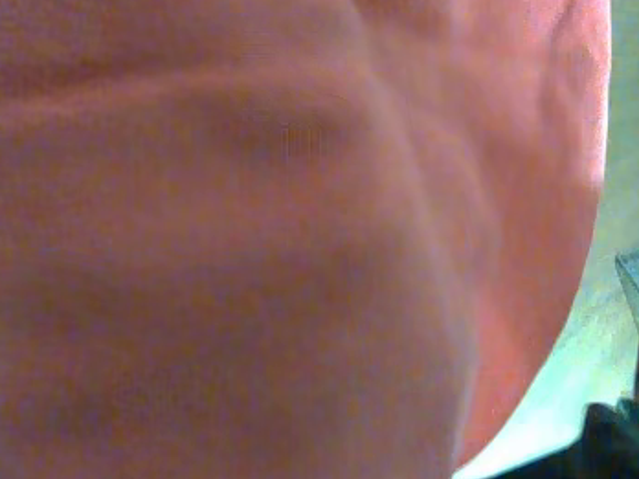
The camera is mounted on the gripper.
Input: Camera distance of the point at 392,250?
Output: 0.083 metres
Input: does the point at 87,353 exceed 0.05 metres in distance from the camera
(Y/N)
Output: Y
Input: Am I right that the point at 239,272 is closer to the camera than the point at 606,222, or not? (Y/N)
Output: Y
Input: How much is the distance from the point at 239,272 to the point at 87,353?
Output: 0.019 metres
Input: I'm checking: the point at 133,448 further than 0.1 metres from the camera? (Y/N)
Output: N
